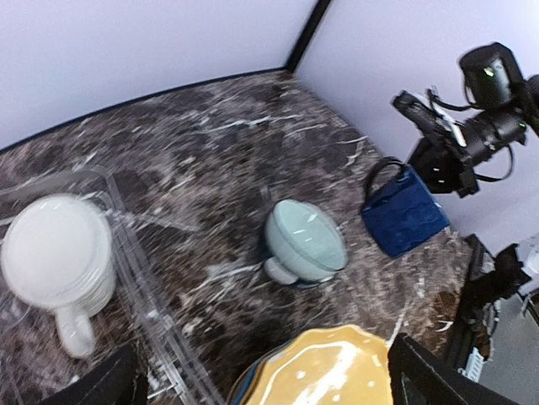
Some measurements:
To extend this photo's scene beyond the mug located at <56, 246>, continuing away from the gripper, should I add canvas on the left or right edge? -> left
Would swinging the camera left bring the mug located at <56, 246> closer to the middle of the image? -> yes
